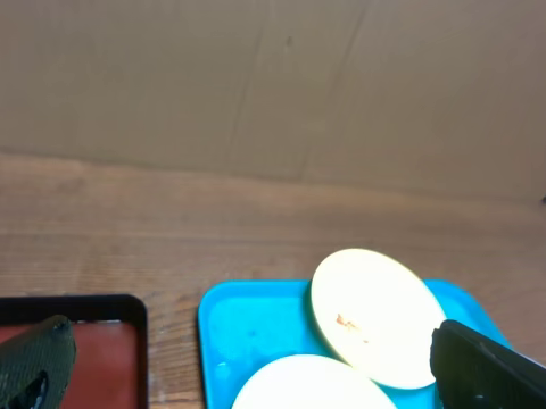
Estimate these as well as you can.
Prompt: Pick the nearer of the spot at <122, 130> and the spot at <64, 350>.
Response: spot at <64, 350>

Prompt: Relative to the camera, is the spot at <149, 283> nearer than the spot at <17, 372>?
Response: no

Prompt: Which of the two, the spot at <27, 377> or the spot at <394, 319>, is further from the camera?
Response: spot at <394, 319>

